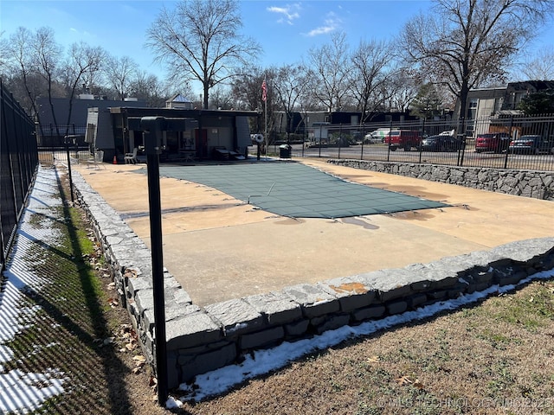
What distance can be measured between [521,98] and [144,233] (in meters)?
35.9

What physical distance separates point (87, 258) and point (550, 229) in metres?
8.12

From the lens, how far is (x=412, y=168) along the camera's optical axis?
15.7m

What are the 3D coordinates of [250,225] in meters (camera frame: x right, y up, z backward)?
(-0.49, -0.33, -7.04)

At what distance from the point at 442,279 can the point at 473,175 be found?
33.7 ft

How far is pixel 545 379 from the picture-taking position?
2.89 m

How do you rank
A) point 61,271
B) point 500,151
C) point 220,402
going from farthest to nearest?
point 500,151
point 61,271
point 220,402

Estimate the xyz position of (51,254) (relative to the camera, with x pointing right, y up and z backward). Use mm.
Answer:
(-3292, -689, -5535)

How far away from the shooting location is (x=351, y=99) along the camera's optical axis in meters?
58.2

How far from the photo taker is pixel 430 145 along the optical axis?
1617cm

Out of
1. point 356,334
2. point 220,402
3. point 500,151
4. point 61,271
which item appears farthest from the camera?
point 500,151

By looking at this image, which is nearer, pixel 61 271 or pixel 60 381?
pixel 60 381

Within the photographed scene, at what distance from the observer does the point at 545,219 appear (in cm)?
807

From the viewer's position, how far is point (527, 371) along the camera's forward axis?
2.99 metres

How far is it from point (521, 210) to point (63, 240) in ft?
31.9

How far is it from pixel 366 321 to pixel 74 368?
2.60 meters

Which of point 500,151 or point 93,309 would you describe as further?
point 500,151

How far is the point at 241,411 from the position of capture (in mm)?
2537

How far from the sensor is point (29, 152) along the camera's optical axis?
40.3 feet

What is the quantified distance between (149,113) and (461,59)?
91.5ft

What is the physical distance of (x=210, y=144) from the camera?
22750 mm

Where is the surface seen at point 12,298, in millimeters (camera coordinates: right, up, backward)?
(-2822, -975, -4047)

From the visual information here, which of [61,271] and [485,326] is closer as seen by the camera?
[485,326]
